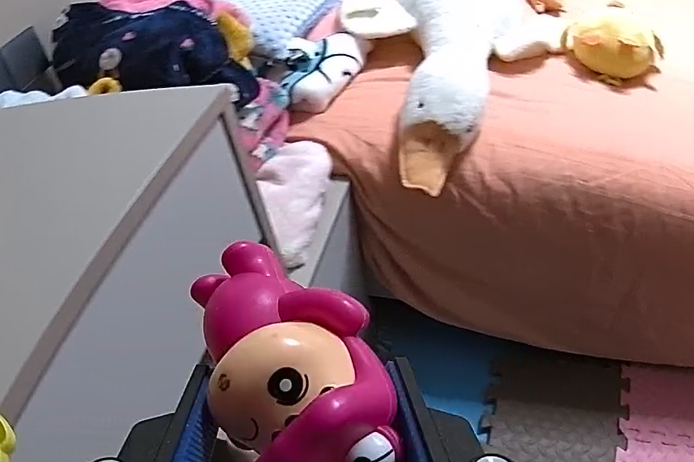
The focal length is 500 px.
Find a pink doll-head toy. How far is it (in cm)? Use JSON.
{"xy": [301, 392], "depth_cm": 9.5}
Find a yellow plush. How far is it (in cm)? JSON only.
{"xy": [611, 42], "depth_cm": 76.2}
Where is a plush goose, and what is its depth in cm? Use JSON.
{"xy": [463, 5], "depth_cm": 84.8}
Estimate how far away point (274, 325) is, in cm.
10.4
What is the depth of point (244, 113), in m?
0.719
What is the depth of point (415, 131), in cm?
71.1
